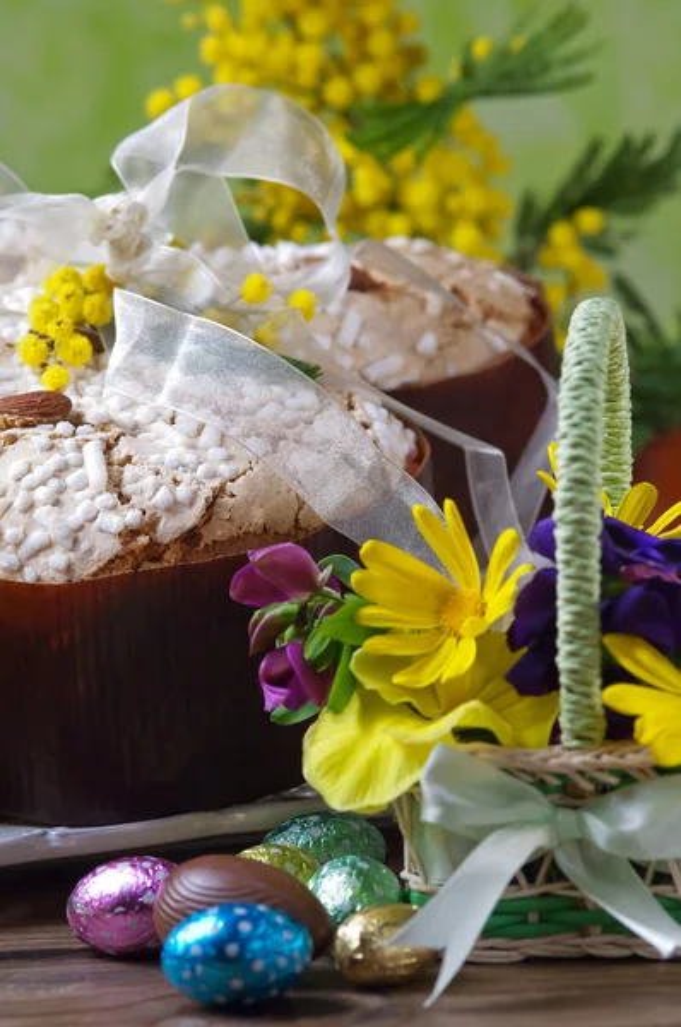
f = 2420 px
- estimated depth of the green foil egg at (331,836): 25.4 inches
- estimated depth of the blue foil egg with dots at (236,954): 21.7 inches
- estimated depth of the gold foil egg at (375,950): 22.4 inches
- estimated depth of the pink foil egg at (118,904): 23.5 inches
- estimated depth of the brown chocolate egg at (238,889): 22.4 inches
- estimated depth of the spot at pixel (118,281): 28.6 inches
